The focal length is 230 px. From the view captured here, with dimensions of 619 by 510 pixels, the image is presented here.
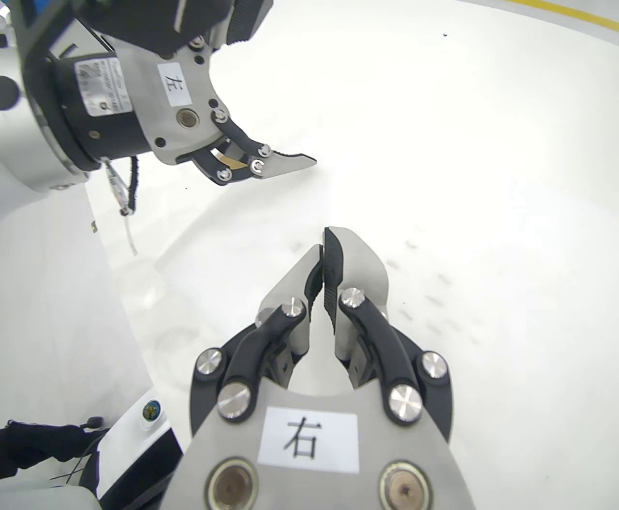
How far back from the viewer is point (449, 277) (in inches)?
6.90

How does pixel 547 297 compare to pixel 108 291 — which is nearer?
pixel 547 297

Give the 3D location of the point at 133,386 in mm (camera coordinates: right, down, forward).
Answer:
(-931, 740, 1098)

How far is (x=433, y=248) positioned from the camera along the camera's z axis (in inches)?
7.33

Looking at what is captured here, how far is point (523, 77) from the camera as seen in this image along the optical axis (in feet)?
0.669

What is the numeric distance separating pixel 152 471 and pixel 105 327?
1109 mm

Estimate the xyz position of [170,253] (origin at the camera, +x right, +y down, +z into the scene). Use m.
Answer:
(-0.190, 0.013, 0.300)

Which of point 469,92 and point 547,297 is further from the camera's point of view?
point 469,92

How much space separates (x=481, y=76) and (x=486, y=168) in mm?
112

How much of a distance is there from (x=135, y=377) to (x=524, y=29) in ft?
5.714

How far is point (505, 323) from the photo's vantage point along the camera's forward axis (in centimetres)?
15.3

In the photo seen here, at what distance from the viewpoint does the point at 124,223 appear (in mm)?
366

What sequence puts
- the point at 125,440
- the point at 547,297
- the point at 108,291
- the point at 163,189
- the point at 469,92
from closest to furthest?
the point at 547,297 → the point at 469,92 → the point at 163,189 → the point at 125,440 → the point at 108,291

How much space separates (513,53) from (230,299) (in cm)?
38.9

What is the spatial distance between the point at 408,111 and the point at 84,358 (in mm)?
1991

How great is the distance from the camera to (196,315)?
0.253m

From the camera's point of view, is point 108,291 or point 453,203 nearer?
point 453,203

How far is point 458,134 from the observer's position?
20.9 cm

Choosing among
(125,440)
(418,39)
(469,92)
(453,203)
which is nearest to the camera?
(453,203)

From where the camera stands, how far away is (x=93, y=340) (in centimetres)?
128.4

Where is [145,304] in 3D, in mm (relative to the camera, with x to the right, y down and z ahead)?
(-219, 80, 288)

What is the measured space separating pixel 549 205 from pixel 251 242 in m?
0.264

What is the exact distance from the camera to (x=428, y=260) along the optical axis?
184 mm
